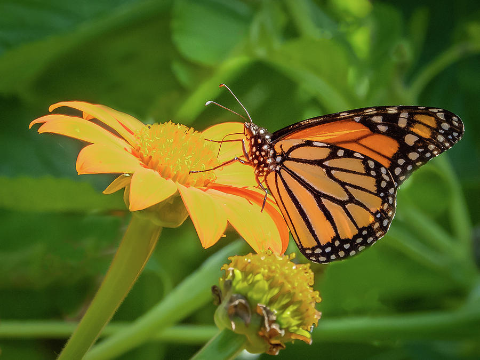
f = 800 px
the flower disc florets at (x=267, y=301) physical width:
2.2 cm
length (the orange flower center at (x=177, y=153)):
2.2 cm
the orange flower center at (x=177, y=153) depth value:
18.8 cm
